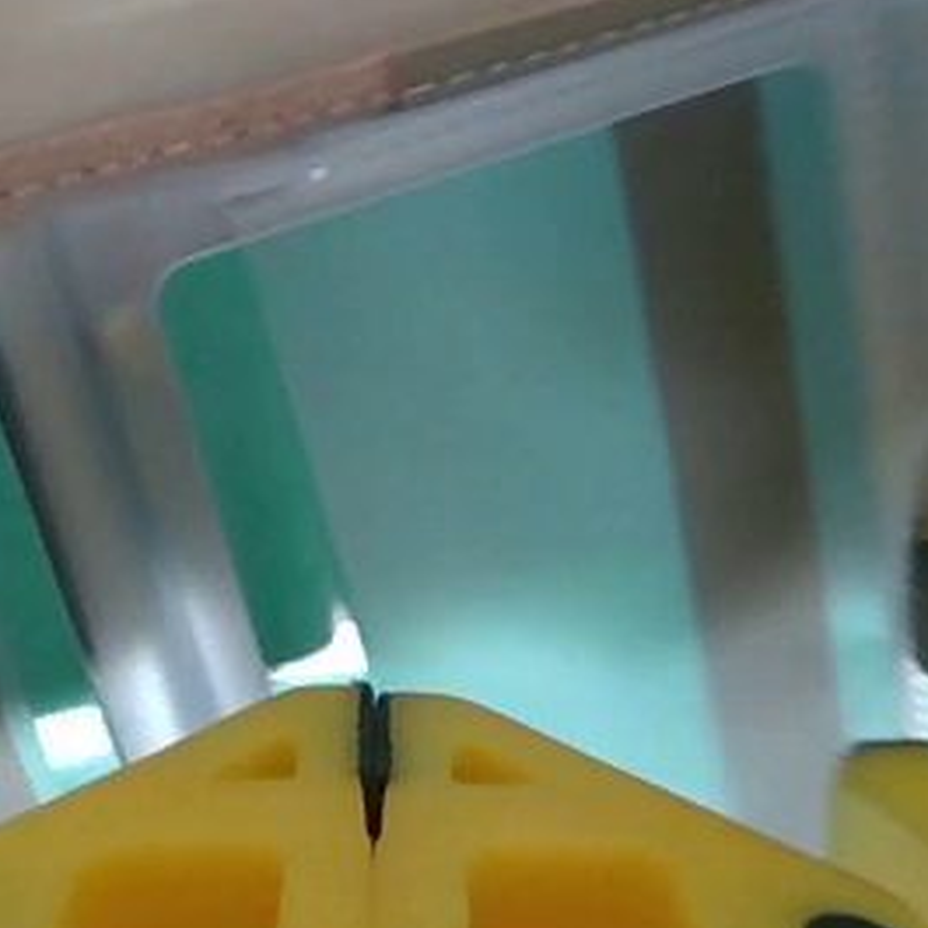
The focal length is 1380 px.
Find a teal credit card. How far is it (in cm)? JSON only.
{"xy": [523, 407], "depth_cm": 10.9}
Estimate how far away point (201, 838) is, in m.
0.070
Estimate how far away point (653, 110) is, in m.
0.107
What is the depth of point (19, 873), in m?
0.067
